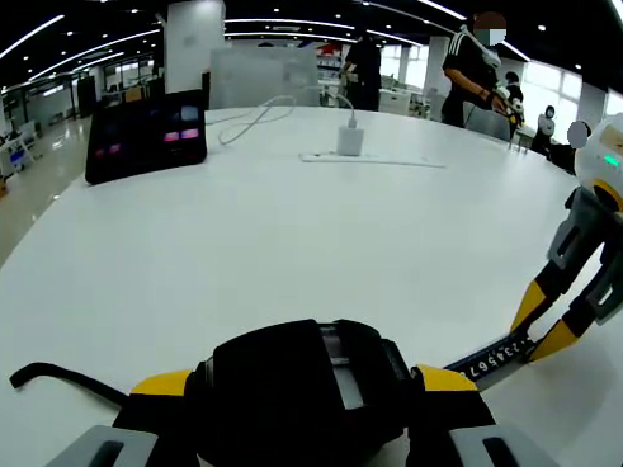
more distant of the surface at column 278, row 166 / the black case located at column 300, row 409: The surface at column 278, row 166
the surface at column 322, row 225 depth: 28 cm
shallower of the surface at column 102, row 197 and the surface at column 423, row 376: The surface at column 423, row 376
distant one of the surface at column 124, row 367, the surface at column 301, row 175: The surface at column 301, row 175
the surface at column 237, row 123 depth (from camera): 68 cm
